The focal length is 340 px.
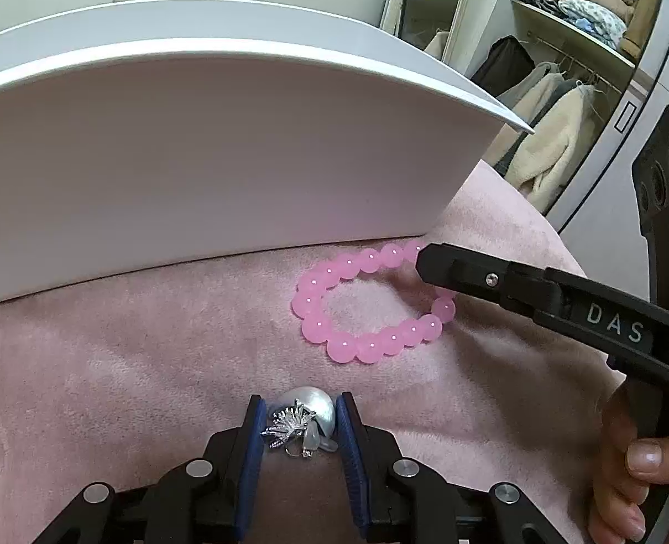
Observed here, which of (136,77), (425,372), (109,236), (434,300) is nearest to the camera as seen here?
(136,77)

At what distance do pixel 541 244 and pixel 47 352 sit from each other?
0.314m

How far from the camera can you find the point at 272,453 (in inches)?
4.07

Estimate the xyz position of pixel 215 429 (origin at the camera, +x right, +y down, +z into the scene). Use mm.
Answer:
(-40, 54, 102)

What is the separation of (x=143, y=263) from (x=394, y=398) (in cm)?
12.2

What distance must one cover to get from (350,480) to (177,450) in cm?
5.9

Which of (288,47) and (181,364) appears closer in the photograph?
(288,47)

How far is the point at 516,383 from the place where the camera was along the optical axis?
15.6 cm

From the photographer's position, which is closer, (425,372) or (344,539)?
(344,539)

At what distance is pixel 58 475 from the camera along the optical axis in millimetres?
70

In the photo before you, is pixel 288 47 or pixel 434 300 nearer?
pixel 288 47

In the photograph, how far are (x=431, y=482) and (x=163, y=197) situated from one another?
0.399ft

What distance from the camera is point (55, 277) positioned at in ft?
0.356

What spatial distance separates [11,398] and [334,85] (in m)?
0.162

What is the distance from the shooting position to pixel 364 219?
174mm

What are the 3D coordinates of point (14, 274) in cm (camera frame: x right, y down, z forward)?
(-13.0, -0.5, 9.3)

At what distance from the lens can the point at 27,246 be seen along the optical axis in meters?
0.089

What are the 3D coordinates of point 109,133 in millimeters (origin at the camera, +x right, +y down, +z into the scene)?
(-64, -44, 78)

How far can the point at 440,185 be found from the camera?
0.570 feet

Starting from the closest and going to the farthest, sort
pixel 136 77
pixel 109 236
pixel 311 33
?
pixel 136 77
pixel 109 236
pixel 311 33

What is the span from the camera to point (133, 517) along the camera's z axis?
4.9cm

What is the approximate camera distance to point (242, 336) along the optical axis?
0.130 meters

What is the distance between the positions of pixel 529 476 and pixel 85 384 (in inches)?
7.83
